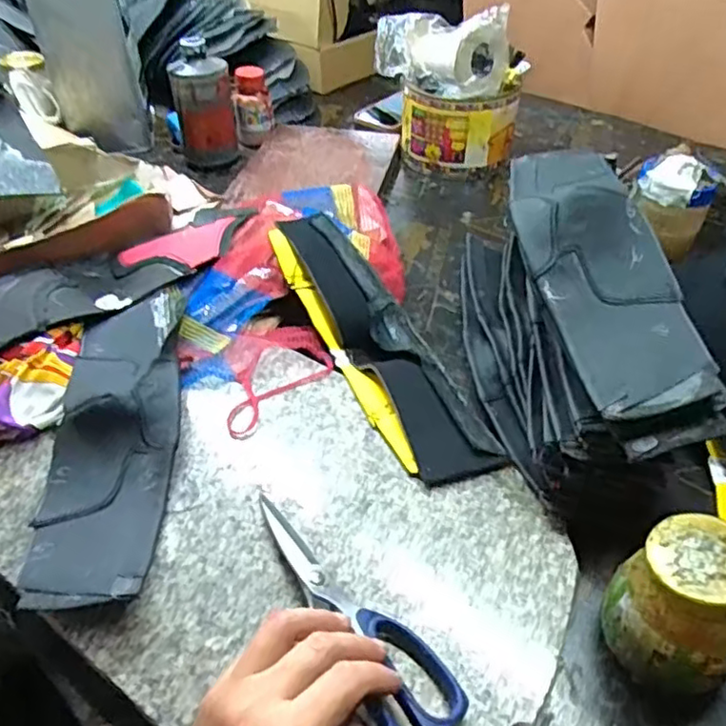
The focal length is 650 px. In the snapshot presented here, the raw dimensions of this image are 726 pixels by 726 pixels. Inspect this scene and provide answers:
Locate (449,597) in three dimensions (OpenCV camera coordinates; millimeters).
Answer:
(53, 144, 395)

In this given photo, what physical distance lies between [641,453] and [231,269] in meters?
0.402

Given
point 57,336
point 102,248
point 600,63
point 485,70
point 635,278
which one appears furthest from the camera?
point 600,63

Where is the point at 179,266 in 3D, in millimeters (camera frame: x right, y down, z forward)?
(-177, -93, 622)

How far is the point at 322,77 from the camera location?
3.354 ft

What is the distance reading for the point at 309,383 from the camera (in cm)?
53.4

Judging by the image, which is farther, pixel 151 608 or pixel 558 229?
pixel 558 229

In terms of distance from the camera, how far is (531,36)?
111.6 cm

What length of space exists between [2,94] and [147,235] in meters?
0.258

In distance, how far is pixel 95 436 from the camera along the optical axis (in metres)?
0.462

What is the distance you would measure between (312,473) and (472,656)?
16.3 cm

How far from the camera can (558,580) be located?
0.403 m

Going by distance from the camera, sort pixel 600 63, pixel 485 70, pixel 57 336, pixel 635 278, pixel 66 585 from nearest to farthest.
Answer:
pixel 66 585
pixel 635 278
pixel 57 336
pixel 485 70
pixel 600 63

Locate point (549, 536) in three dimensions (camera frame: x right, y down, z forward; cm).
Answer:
(12.3, 11.5, 42.6)

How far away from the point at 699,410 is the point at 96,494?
0.397 m

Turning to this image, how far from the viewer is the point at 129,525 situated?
0.425 metres

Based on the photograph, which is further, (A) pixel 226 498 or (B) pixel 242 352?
(B) pixel 242 352

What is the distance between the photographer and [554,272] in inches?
17.39

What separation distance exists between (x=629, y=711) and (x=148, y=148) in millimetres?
845

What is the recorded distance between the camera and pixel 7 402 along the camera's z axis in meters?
0.485

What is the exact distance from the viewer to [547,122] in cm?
95.6

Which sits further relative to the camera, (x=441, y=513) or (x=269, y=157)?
(x=269, y=157)

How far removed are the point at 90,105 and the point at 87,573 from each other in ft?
2.215
